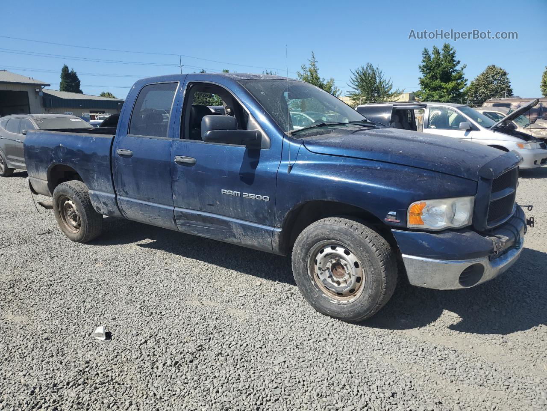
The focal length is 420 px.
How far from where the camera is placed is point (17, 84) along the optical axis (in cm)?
3697

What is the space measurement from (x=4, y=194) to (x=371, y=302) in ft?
29.8

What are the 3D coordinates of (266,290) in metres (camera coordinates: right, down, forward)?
(-0.07, 0.82, 4.01)

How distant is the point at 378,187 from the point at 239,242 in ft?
4.93

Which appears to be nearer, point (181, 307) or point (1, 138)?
point (181, 307)

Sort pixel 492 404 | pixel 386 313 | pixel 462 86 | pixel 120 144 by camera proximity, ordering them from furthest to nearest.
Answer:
pixel 462 86, pixel 120 144, pixel 386 313, pixel 492 404

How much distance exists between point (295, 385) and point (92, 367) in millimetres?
1390

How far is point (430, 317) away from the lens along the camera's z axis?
347cm

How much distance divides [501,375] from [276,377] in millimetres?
1446

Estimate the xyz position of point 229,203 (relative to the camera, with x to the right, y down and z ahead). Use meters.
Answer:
(-0.40, -0.02, 3.83)

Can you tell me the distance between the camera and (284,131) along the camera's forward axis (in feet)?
11.8

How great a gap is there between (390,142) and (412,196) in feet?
2.29

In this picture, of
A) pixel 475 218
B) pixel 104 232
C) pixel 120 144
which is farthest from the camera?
pixel 104 232

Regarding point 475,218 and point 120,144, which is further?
point 120,144

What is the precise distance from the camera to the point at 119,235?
19.2ft

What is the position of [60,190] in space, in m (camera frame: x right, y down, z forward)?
(-2.75, -0.20, 5.39)

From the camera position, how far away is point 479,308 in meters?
3.55

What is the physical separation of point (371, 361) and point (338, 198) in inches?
46.7

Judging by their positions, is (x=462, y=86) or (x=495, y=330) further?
(x=462, y=86)

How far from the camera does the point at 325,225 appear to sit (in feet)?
10.8

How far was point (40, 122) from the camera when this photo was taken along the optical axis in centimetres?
1078

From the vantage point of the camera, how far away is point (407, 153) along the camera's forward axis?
315 centimetres

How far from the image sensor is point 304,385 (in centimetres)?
263
